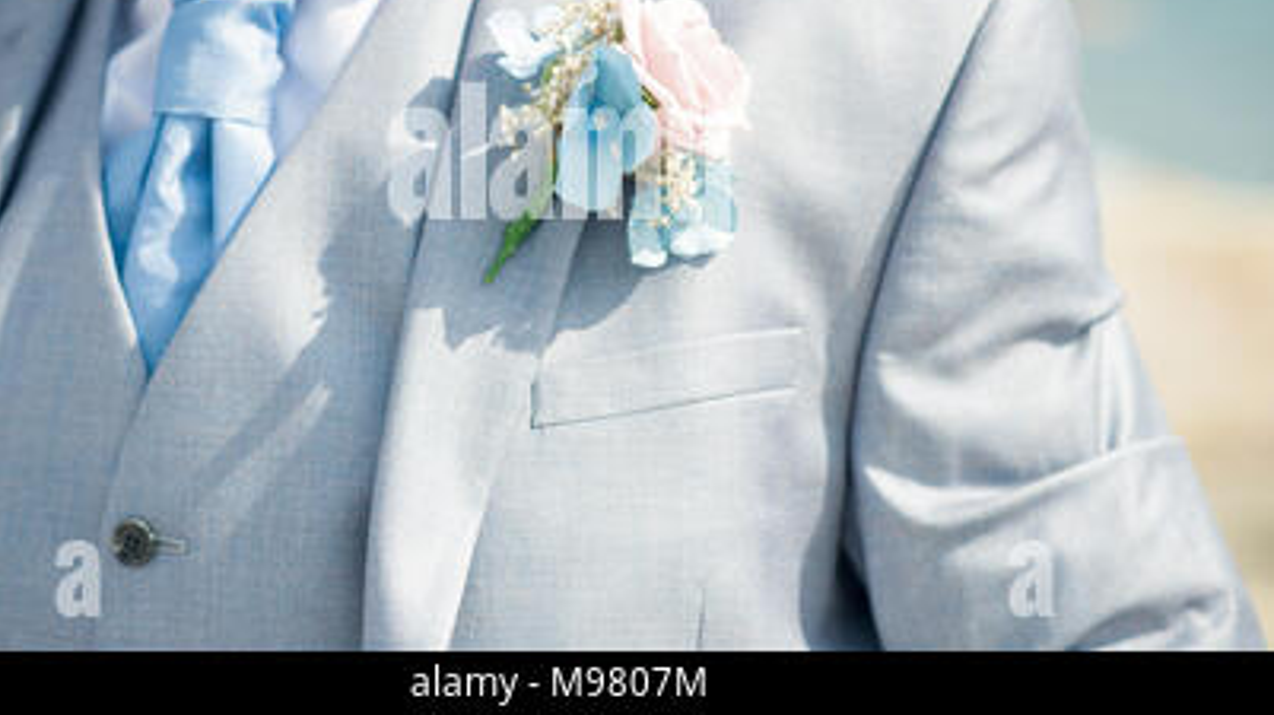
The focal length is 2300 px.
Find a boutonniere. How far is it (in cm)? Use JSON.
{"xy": [627, 119], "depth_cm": 86.6}
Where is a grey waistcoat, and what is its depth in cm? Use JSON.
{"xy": [217, 382], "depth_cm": 86.5}
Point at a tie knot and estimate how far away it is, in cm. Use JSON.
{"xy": [227, 4], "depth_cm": 92.3}
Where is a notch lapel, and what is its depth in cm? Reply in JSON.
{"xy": [449, 265], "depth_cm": 87.2}
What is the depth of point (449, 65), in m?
0.90
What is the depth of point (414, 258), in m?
0.88
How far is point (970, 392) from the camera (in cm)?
90.9
